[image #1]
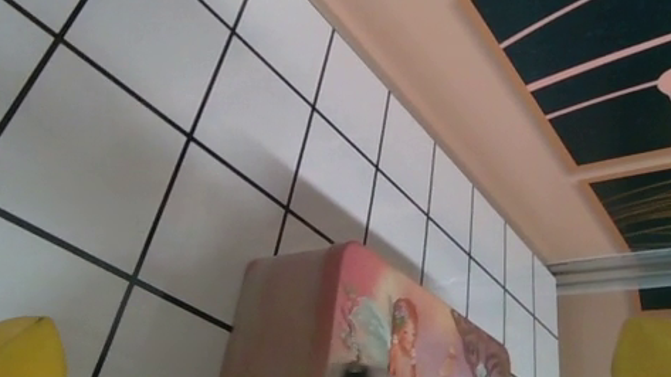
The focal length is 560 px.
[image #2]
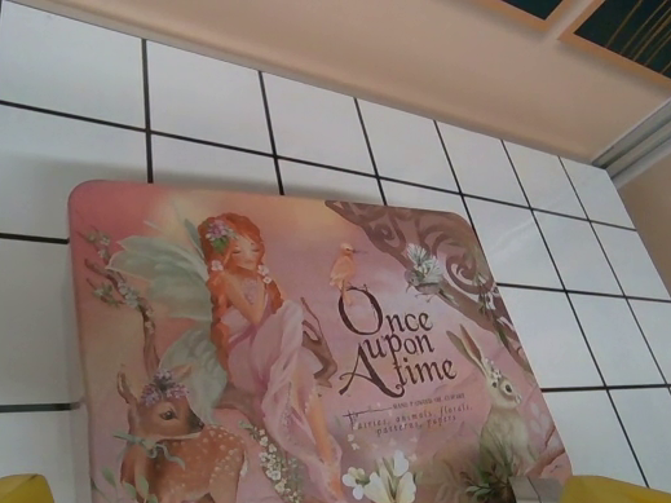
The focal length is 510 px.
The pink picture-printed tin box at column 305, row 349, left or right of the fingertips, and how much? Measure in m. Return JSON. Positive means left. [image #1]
{"left_m": 0.016}
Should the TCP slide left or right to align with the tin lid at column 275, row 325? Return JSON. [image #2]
{"estimate": "left"}
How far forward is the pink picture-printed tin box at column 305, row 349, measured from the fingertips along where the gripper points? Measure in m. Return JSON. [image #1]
{"estimate_m": 0.159}
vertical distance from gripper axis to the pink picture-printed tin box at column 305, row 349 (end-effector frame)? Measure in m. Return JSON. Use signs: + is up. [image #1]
{"up_m": -0.172}
